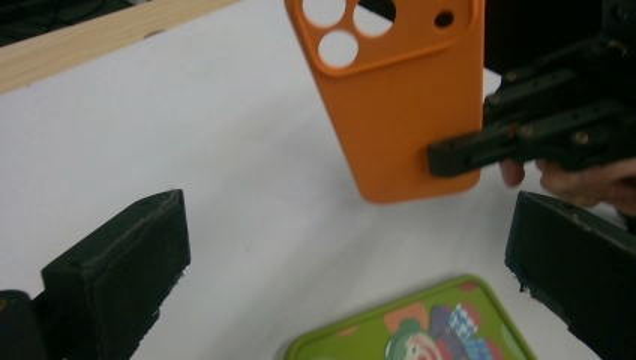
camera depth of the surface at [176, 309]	19 cm
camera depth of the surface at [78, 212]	22 cm
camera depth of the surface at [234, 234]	23 cm
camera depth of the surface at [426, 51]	13 cm
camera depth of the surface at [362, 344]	19 cm
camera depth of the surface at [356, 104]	16 cm
